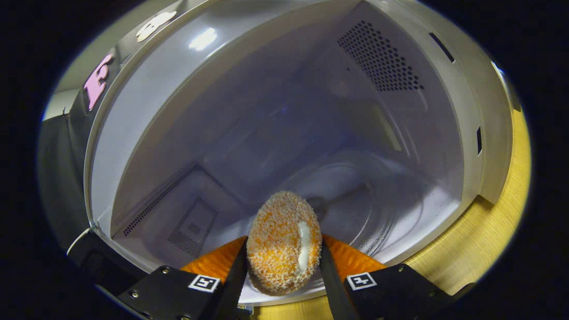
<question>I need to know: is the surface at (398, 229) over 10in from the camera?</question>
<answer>No</answer>
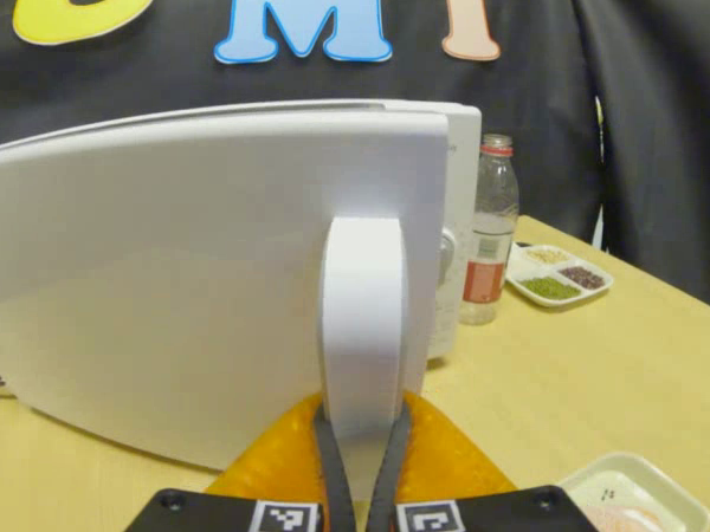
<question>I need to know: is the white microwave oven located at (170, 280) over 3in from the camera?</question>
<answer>Yes</answer>
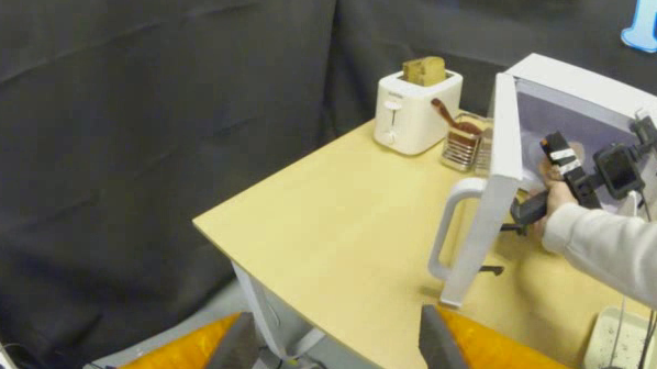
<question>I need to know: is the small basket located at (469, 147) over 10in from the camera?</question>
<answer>Yes</answer>
